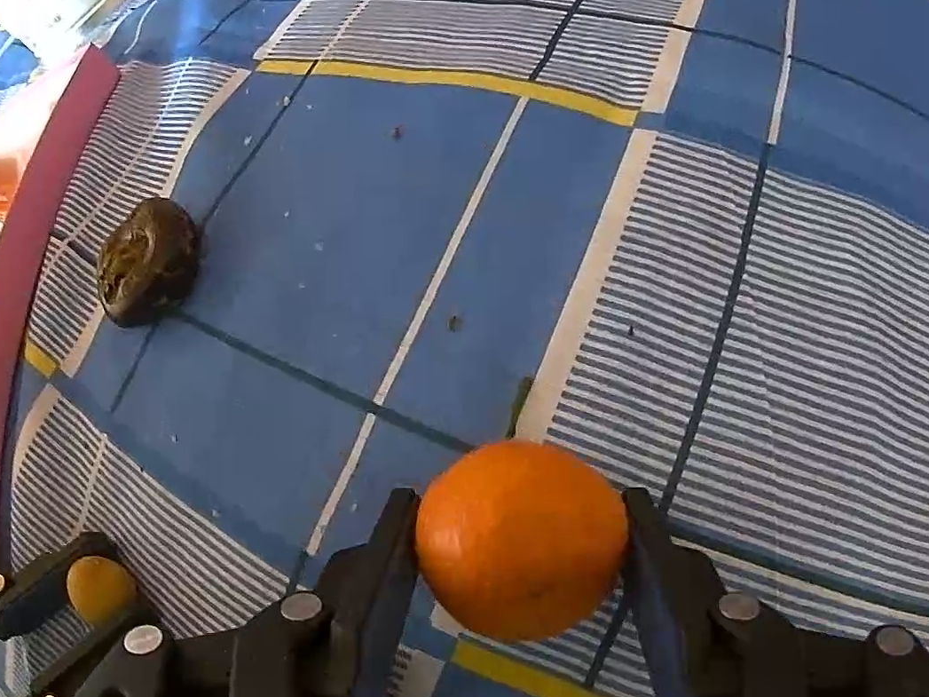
Scanning the picture left to right like English text, which would you reach first, the orange fruit at (522, 532) or the dark wrinkled fruit at (147, 267)?
the dark wrinkled fruit
If the camera were focused on the orange fruit at (522, 532), would switching to the dark wrinkled fruit at (147, 267) mean focusing nearer?
no
Which side of the orange fruit at (522, 532), right or left from the camera's view, can a gripper come in from sideways with no risk of bumping the dark wrinkled fruit at (147, 267)?
right
In a coordinate system for this image where y increases upward, would the orange fruit at (522, 532) get a lower y value than the dark wrinkled fruit at (147, 267)?
yes
